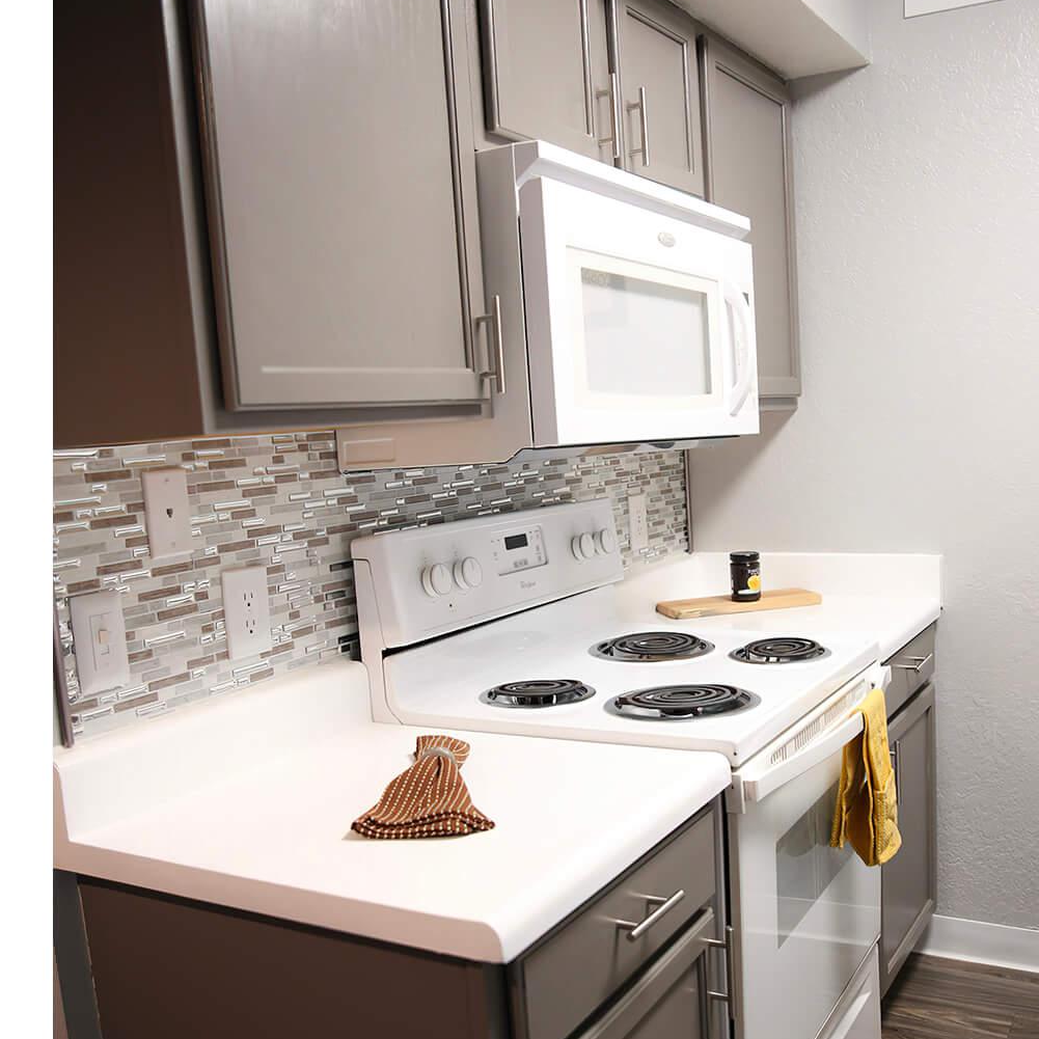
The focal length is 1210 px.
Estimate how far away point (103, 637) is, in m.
1.499
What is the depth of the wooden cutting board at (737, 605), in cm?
266.0
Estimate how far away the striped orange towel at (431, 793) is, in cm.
140.5
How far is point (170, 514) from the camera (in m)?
1.603
